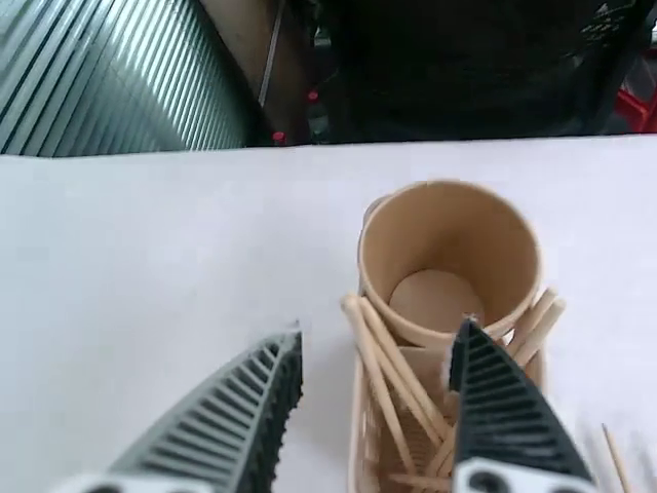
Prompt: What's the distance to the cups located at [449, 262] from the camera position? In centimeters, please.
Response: 26.7 centimeters

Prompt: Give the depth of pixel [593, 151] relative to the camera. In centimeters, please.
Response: 39.4 centimeters

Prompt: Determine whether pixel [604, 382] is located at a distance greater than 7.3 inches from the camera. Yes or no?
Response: yes

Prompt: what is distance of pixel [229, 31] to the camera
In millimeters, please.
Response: 1030 millimeters

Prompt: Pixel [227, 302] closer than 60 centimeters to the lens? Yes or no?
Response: yes

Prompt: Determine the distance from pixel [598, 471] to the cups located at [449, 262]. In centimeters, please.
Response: 16.8 centimeters

